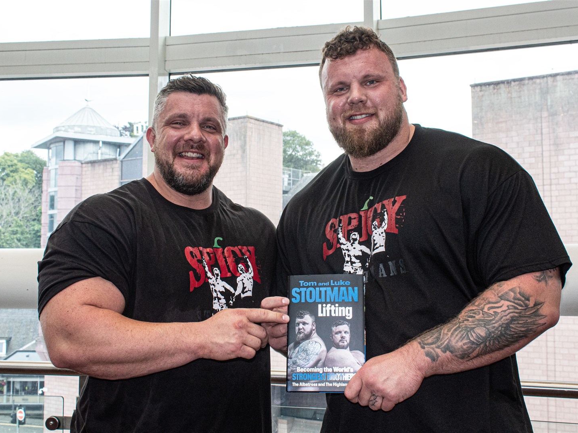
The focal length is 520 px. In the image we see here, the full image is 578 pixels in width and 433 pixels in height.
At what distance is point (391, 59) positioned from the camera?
2.30 m

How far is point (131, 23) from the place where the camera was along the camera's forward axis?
4471 millimetres

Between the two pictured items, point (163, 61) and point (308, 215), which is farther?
point (163, 61)

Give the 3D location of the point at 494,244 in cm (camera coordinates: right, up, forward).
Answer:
(72, -10, 181)

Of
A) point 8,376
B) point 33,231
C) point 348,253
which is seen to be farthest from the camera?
point 33,231

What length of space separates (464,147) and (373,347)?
0.85 m

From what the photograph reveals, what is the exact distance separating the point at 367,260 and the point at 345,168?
1.65 ft

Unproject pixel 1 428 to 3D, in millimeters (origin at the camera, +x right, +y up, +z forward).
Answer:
(-1434, -1060, 2584)

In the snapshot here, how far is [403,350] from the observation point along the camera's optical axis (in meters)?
1.78

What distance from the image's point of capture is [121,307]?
6.81ft

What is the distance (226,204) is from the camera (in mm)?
2681

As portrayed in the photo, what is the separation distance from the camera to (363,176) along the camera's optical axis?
223 cm

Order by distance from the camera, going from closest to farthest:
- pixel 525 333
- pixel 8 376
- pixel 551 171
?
pixel 525 333, pixel 8 376, pixel 551 171

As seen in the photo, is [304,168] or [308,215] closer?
[308,215]

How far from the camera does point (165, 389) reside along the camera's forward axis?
213 centimetres

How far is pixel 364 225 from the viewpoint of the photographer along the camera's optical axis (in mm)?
2083

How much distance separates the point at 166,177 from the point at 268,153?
1.91 meters

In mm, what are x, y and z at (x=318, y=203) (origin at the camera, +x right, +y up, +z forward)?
(133, 62, 2377)

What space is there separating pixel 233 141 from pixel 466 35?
197 centimetres

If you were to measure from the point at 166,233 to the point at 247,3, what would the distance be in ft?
9.20

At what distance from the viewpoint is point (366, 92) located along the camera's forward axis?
222 centimetres

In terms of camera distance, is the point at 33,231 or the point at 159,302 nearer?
the point at 159,302

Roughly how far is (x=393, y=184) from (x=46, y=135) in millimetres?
3554
